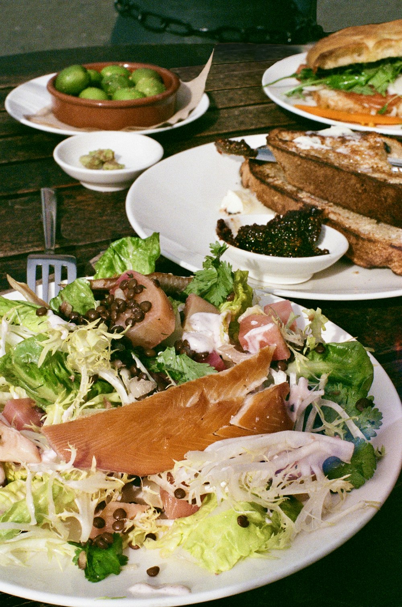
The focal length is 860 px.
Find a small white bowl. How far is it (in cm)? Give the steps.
Location: (283, 264)
Edges: (225, 252), (339, 258)
Size in the image = √((339 − 225)² + (258 − 252)²) = 114 px
True size ≈ 7.6 cm
Distance from the camera = focal length × true size / size in the image = 860 × 7.6 / 114 = 57.3 cm
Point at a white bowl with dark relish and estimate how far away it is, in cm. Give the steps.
Location: (288, 245)
Edges: (219, 238), (341, 256)
Size in the image = √((341 − 219)² + (256 − 238)²) = 123 px
True size ≈ 8.3 cm
Distance from the camera = focal length × true size / size in the image = 860 × 8.3 / 123 = 58.0 cm
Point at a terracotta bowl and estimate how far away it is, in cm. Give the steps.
Location: (116, 108)
Edges: (52, 110), (175, 97)
Size in the image = √((175 − 52)² + (110 − 97)²) = 124 px
True size ≈ 11.4 cm
Distance from the camera = focal length × true size / size in the image = 860 × 11.4 / 124 = 79.1 cm
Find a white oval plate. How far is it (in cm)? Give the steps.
Location: (42, 99)
Edges: (4, 102), (199, 117)
Size in the image = √((199 − 4)² + (117 − 102)²) = 196 px
True size ≈ 19.5 cm
Distance from the camera = focal length × true size / size in the image = 860 × 19.5 / 196 = 85.6 cm
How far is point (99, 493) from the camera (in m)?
0.419
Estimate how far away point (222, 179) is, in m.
0.715
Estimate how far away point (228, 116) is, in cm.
86.6
